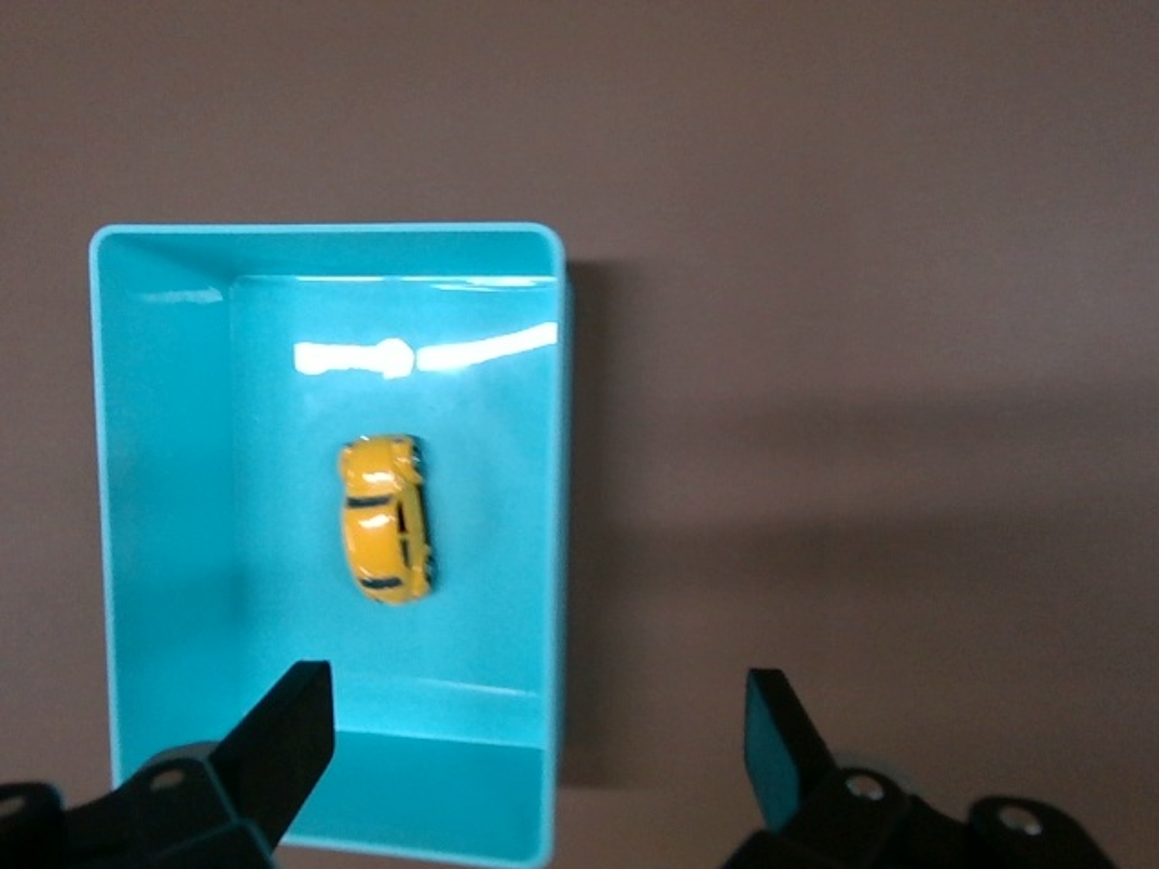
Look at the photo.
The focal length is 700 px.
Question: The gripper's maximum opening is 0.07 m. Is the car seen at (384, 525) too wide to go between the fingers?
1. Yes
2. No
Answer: 2

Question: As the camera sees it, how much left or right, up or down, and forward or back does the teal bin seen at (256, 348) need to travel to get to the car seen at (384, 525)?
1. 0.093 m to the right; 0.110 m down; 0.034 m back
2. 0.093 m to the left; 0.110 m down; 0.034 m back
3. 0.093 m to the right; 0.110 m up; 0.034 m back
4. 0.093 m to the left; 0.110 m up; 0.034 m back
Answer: 1

